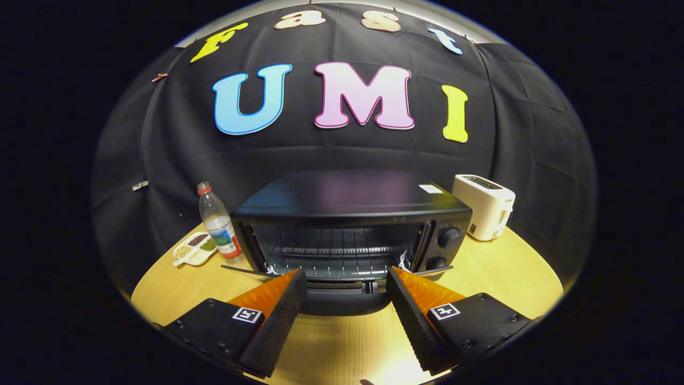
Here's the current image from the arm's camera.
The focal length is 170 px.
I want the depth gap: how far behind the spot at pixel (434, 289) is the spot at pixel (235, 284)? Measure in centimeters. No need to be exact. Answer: 17 cm
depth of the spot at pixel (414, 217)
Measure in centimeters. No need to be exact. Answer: 20 cm
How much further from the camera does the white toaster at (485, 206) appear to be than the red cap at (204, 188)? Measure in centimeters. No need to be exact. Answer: 10 cm
